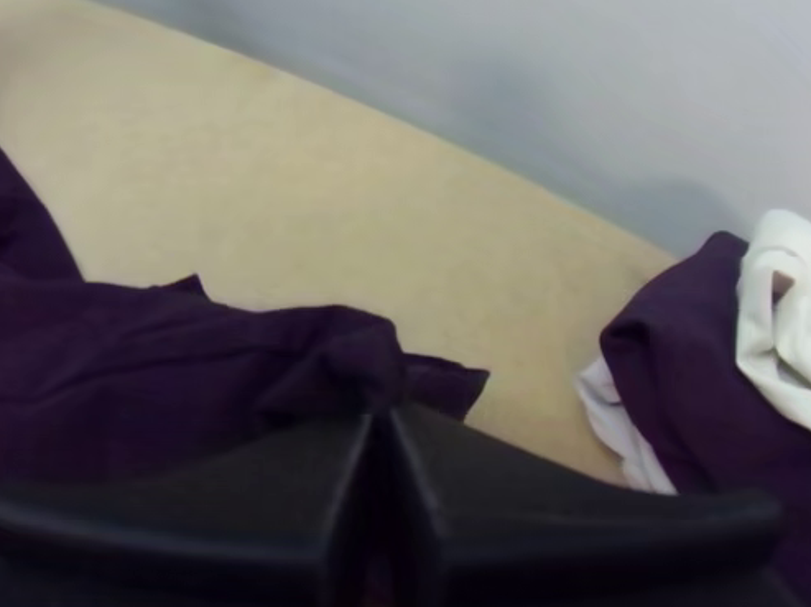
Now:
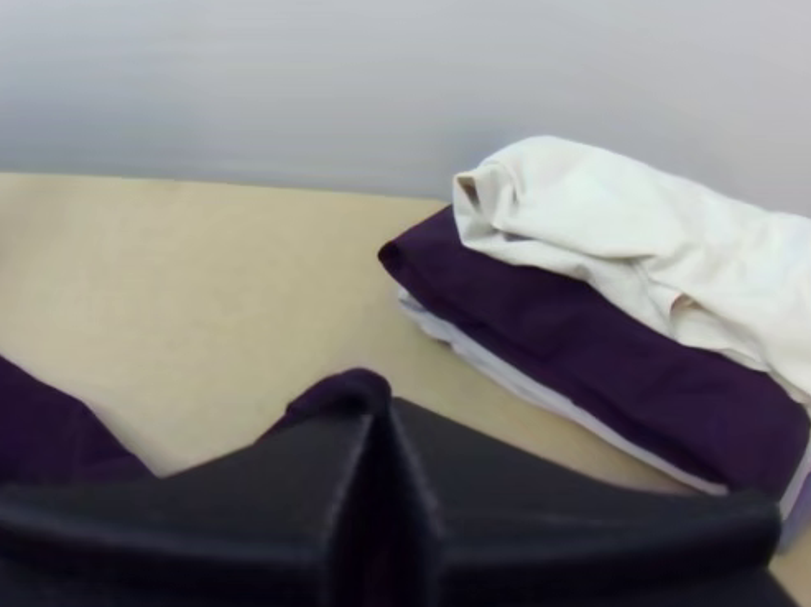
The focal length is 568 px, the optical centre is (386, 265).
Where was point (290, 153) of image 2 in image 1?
[417, 80]
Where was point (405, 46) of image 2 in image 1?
[623, 12]
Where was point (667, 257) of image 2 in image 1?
out of view
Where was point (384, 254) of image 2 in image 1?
[617, 330]
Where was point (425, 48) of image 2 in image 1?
[645, 25]
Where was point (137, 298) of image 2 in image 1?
[176, 232]
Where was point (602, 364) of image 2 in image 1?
out of view
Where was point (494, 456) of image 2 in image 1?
on the gripper
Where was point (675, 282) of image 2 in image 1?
out of view
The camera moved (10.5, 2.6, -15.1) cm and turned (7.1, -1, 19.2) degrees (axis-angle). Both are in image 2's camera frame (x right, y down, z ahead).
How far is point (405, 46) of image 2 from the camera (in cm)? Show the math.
Same point in image 1: (623, 12)
Lens distortion: too large to triangulate
Depth ≈ 56.0 cm
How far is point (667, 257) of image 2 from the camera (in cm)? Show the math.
Same point in image 1: out of view, so can't triangulate
Depth ≈ 28.3 cm
